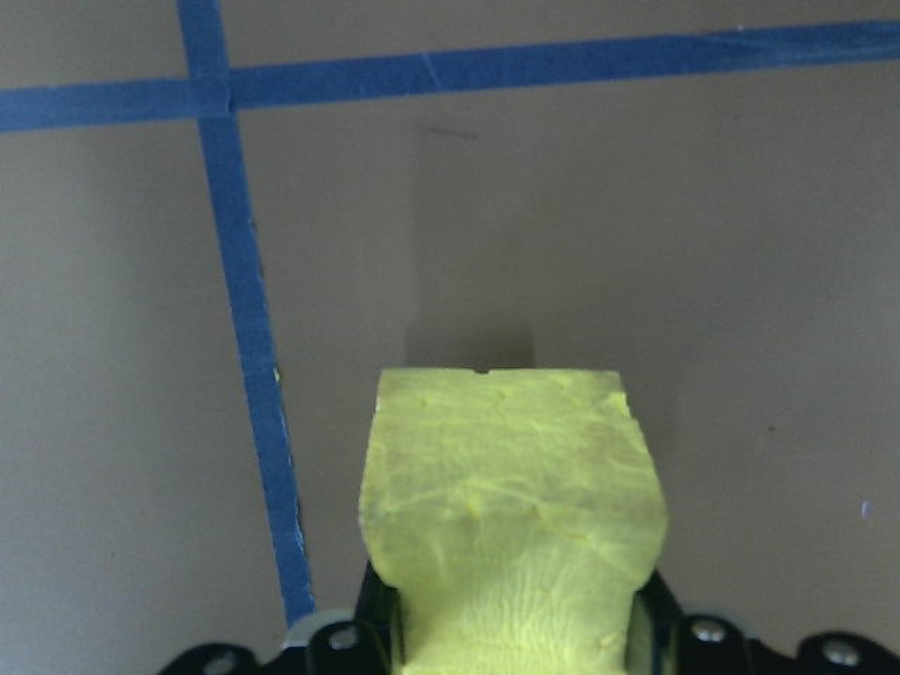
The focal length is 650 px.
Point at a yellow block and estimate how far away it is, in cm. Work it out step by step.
Location: (513, 506)
Endpoints: (360, 521), (665, 521)
Size in pixels = 665 − 360 = 305 px
True size ≈ 5.8 cm
Distance from the camera = focal length × true size ÷ size in pixels = 650 × 5.8 ÷ 305 = 12.4 cm
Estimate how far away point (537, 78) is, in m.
0.167
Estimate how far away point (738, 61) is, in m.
0.168
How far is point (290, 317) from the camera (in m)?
0.183
